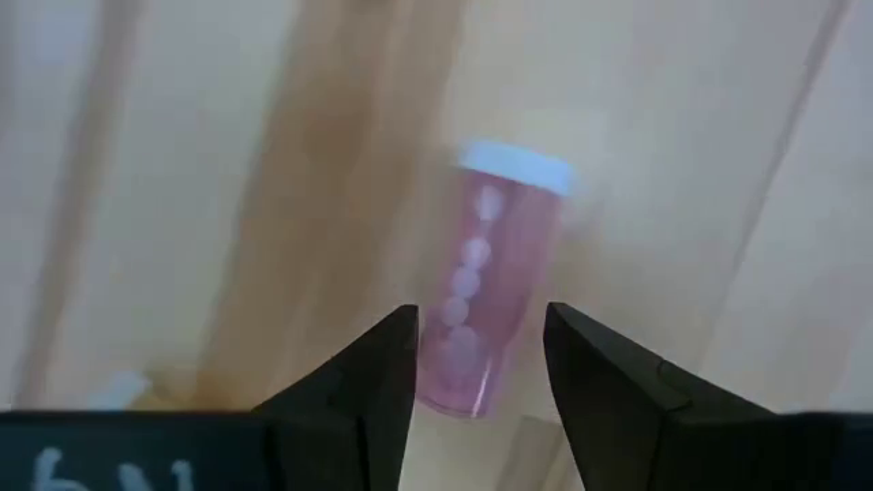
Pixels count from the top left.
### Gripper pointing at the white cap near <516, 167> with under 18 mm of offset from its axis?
Nope.

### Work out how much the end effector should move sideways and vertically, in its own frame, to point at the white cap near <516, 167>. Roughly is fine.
Right by 1 cm, then up by 4 cm.

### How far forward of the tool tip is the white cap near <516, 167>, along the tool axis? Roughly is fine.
2 cm.

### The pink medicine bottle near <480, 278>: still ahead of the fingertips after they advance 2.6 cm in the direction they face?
Nope.

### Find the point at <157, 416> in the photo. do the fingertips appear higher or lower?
Higher.

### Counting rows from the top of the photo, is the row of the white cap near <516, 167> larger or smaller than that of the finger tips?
Smaller.

